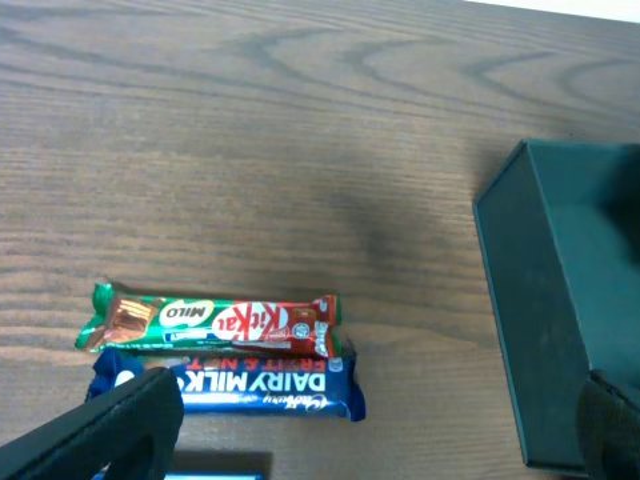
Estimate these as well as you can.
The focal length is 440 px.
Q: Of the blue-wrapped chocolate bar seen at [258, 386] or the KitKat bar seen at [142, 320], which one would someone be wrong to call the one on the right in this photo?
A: the KitKat bar
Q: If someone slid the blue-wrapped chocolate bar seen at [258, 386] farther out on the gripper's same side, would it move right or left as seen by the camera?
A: left
